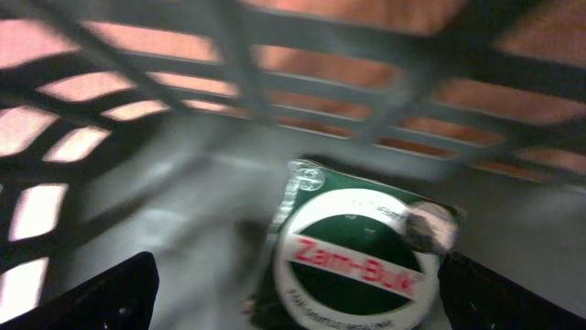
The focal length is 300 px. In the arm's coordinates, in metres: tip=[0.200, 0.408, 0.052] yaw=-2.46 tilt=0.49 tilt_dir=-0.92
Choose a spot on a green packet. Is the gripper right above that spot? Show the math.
Green packet: at (361, 236)
Going straight down, the gripper lands at: (292, 262)
Offset right in the picture ≈ 0.024 m
Offset up in the picture ≈ 0.009 m
Picture right, in the arm's axes = (cos(yaw), sin(yaw)) = (cos(-2.46), sin(-2.46)) = (-0.777, -0.630)
Picture up, in the arm's axes = (-sin(yaw), cos(yaw)) = (0.630, -0.777)
Move = offset right * picture right + offset up * picture up = 0.024 * (-0.777, -0.630) + 0.009 * (0.630, -0.777) = (-0.013, -0.022) m
Target = tip + move = (0.200, 0.408) + (-0.013, -0.022) = (0.187, 0.386) m
Distance to move = sqrt((-0.013)^2 + (-0.022)^2) = 0.026 m
Lined up (within 0.02 m)? 0.026 >= 0.02, so no
